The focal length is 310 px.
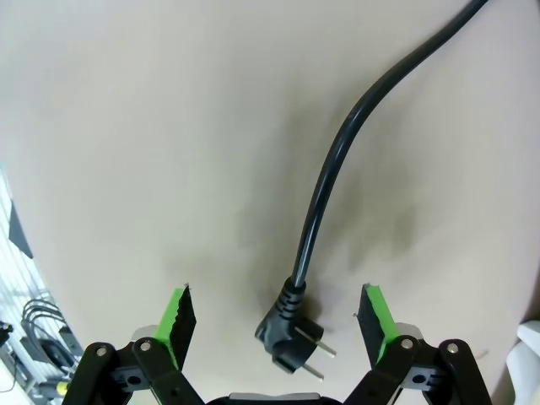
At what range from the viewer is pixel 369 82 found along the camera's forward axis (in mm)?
139

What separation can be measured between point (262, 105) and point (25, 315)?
0.56 meters

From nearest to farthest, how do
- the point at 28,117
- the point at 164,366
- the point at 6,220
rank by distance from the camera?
1. the point at 164,366
2. the point at 28,117
3. the point at 6,220

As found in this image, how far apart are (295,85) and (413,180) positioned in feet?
0.26

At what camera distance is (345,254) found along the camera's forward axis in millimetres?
172

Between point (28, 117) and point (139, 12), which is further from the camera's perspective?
point (28, 117)

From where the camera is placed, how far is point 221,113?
0.15m

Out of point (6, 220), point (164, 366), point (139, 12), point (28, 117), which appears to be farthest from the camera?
point (6, 220)

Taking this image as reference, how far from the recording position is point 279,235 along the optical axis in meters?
0.17

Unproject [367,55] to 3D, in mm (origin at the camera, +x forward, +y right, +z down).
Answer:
(134, 48, -77)

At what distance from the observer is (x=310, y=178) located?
0.16 m

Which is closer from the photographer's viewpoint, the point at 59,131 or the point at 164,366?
the point at 164,366

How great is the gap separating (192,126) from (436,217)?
0.14 m

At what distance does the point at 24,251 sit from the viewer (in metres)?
0.37

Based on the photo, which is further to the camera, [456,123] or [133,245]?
[133,245]

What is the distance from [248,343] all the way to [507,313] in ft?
0.67

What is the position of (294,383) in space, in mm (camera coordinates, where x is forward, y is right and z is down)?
(216, 19, 138)

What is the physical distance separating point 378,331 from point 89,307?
0.22 metres

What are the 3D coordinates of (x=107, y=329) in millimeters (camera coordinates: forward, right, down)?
(215, -135, 99)

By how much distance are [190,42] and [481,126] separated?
0.536 ft

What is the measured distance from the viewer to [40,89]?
0.15m

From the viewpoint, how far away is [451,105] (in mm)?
137

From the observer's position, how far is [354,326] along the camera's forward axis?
19.0 cm
